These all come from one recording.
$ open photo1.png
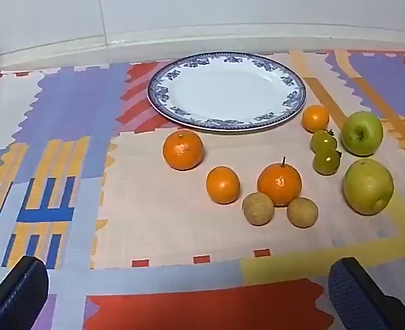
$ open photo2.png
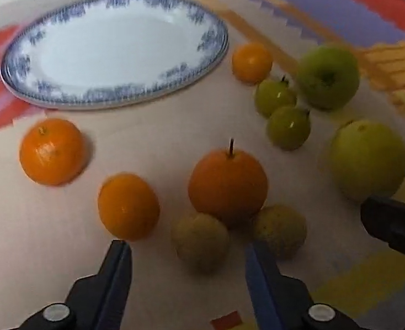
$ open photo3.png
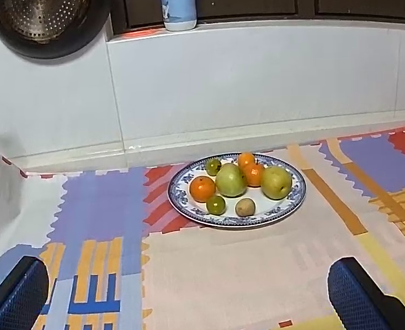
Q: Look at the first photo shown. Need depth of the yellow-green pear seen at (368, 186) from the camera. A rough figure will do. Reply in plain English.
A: I'd estimate 276 millimeters.
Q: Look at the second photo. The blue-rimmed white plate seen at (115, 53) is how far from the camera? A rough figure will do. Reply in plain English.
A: Maybe 295 millimeters.
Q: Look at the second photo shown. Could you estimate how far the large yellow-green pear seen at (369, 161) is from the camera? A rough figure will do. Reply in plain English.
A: About 165 millimeters from the camera.
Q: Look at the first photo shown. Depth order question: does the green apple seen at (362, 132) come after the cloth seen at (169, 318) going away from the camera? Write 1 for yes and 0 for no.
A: 1
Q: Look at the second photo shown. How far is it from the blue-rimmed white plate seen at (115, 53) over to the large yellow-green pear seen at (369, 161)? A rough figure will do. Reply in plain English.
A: About 236 millimeters.
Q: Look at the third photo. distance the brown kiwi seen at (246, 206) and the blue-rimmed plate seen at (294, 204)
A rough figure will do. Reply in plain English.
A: roughly 73 millimeters
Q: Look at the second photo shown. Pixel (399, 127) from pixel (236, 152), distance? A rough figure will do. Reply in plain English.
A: Just about 162 millimeters.
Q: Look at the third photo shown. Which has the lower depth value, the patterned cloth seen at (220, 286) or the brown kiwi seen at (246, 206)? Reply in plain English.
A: Pretty sure it's the patterned cloth.
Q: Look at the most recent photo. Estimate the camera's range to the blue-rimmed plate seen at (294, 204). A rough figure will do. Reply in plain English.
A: Looks like 482 millimeters.
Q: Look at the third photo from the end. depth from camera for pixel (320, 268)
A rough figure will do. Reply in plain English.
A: Close to 257 millimeters.
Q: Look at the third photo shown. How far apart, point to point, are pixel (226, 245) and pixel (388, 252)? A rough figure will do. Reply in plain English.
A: They're about 216 millimeters apart.
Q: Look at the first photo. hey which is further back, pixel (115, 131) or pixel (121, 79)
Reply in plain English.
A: Pixel (121, 79).
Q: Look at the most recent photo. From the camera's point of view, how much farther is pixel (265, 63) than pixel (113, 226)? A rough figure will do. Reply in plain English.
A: 104 millimeters farther.
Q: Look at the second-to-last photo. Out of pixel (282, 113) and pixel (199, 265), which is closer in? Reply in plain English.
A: Pixel (199, 265).
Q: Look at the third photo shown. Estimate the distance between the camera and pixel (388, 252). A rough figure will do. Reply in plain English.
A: The depth is 381 millimeters.
